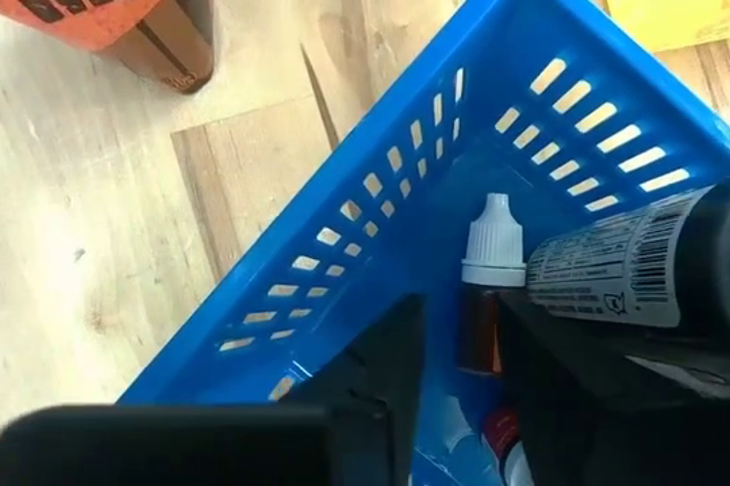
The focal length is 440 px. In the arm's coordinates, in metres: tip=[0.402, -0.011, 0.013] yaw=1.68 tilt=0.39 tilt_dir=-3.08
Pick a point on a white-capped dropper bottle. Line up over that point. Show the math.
White-capped dropper bottle: pixel (487, 276)
Where the gripper would land: (466, 313)
Error right in the picture ~ 0.005 m
Error up in the picture ~ 0.010 m
Picture right, in the arm's axes = (cos(yaw), sin(yaw)) = (cos(1.68), sin(1.68)) = (-0.109, 0.994)
Picture up, in the arm's axes = (-sin(yaw), cos(yaw)) = (-0.994, -0.109)
Move = error right * picture right + error up * picture up = 0.005 * (-0.109, 0.994) + 0.010 * (-0.994, -0.109) = (-0.010, 0.004) m
New position = tip + move = (0.402, -0.011) + (-0.010, 0.004) = (0.392, -0.007) m
Length of the move = sqrt((-0.010)**2 + 0.004**2) = 0.011 m
Lined up to begin with (within 0.02 m)? 0.011 < 0.02, so yes
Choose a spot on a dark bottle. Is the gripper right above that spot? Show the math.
Dark bottle: pixel (673, 272)
Where the gripper would land: (466, 313)
Error right in the picture ~ 0.024 m
Error up in the picture ~ 0.012 m
Picture right, in the arm's axes = (cos(yaw), sin(yaw)) = (cos(1.68), sin(1.68)) = (-0.109, 0.994)
Picture up, in the arm's axes = (-sin(yaw), cos(yaw)) = (-0.994, -0.109)
Move = error right * picture right + error up * picture up = 0.024 * (-0.109, 0.994) + 0.012 * (-0.994, -0.109) = (-0.015, 0.023) m
New position = tip + move = (0.402, -0.011) + (-0.015, 0.023) = (0.387, 0.012) m
Length of the move = sqrt((-0.015)**2 + 0.023**2) = 0.027 m
Lined up (within 0.02 m)? 0.027 >= 0.02, so no
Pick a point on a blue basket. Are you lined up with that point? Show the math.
Blue basket: pixel (364, 257)
Where the gripper would land: (466, 313)
Error right in the picture ~ -0.028 m
Error up in the picture ~ 0.014 m
Picture right, in the arm's axes = (cos(yaw), sin(yaw)) = (cos(1.68), sin(1.68)) = (-0.109, 0.994)
Picture up, in the arm's axes = (-sin(yaw), cos(yaw)) = (-0.994, -0.109)
Move = error right * picture right + error up * picture up = -0.028 * (-0.109, 0.994) + 0.014 * (-0.994, -0.109) = (-0.011, -0.029) m
New position = tip + move = (0.402, -0.011) + (-0.011, -0.029) = (0.391, -0.040) m
Length of the move = sqrt((-0.011)**2 + (-0.029)**2) = 0.031 m
Lined up (within 0.02 m)? 0.031 >= 0.02, so no
